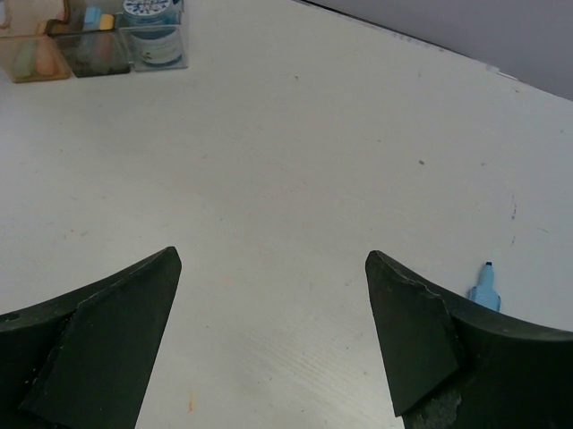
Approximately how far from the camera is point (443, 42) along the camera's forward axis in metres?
0.545

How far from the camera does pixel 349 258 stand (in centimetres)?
34.3

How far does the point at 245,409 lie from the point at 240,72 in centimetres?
41.4

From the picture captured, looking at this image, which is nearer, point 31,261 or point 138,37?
point 31,261

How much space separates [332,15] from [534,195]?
0.407 meters

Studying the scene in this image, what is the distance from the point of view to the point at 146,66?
1.571 ft

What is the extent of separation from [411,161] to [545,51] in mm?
279

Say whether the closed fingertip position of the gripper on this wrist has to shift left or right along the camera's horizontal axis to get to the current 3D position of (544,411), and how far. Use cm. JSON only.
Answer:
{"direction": "right", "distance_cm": 4.6}

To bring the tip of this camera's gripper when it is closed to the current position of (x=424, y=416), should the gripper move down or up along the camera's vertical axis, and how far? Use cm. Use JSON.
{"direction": "down", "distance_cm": 3.5}

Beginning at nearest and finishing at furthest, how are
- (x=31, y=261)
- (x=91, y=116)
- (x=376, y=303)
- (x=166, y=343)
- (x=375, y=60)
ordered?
1. (x=376, y=303)
2. (x=166, y=343)
3. (x=31, y=261)
4. (x=91, y=116)
5. (x=375, y=60)

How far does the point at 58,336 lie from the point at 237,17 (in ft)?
1.968

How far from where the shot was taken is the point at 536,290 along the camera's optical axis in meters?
0.330

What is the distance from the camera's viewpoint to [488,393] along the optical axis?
6.4 cm

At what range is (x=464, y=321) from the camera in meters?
0.077

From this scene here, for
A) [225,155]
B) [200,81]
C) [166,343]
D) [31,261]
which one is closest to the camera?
[166,343]

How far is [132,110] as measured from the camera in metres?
0.445

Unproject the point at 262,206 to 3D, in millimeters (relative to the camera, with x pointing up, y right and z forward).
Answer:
(14, -26, 373)

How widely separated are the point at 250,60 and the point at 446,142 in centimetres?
29.2

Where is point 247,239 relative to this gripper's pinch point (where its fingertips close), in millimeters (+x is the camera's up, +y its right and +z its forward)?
(-3, -33, 203)

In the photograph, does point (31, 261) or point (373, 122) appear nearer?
point (31, 261)

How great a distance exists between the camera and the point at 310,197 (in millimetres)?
380

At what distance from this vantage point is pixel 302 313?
0.315 meters

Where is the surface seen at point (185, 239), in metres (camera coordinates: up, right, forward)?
(-0.020, -0.101, 0.351)

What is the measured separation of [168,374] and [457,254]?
289mm

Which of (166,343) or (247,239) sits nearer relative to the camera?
(166,343)

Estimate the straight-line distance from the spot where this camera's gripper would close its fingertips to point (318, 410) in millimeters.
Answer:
187

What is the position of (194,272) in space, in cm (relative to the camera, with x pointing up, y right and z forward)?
(-5.0, -8.8, 33.4)
